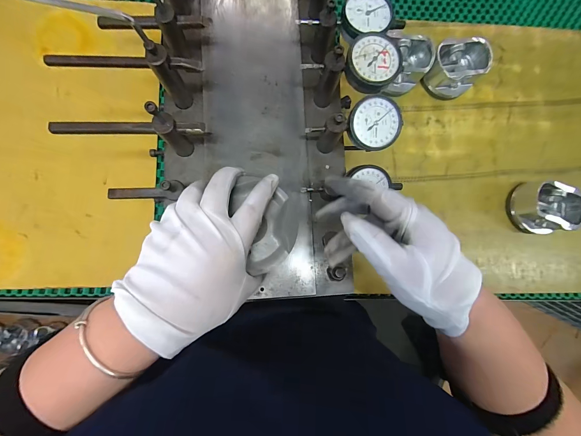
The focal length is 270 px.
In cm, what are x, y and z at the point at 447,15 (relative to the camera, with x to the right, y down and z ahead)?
(32.8, -42.3, 56.2)

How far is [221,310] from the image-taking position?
221mm

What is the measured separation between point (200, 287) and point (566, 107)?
785 mm

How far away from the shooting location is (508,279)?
0.500m

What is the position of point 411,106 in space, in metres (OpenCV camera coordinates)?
(0.234, -0.215, 0.518)

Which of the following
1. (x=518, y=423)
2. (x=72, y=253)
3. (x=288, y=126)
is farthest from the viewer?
(x=72, y=253)

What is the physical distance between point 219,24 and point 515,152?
579mm

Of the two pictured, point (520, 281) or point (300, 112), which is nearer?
point (300, 112)

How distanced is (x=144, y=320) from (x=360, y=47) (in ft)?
1.020

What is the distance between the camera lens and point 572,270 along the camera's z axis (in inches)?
21.15

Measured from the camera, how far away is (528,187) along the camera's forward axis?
47.9cm

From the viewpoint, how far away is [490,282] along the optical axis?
0.493 m

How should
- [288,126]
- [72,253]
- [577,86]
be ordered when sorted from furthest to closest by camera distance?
[577,86] > [72,253] > [288,126]

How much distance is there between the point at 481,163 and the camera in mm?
522

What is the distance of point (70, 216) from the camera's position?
1.465 feet

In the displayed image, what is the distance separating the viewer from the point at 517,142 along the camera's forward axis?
1.770ft

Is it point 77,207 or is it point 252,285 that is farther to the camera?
point 77,207

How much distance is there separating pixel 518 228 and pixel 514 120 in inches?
8.59

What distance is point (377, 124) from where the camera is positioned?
282 mm

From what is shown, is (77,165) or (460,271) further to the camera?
(77,165)

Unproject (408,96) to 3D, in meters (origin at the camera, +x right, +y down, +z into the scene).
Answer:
(0.228, -0.236, 0.522)

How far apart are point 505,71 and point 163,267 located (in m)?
0.725

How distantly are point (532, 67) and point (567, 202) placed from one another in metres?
0.287
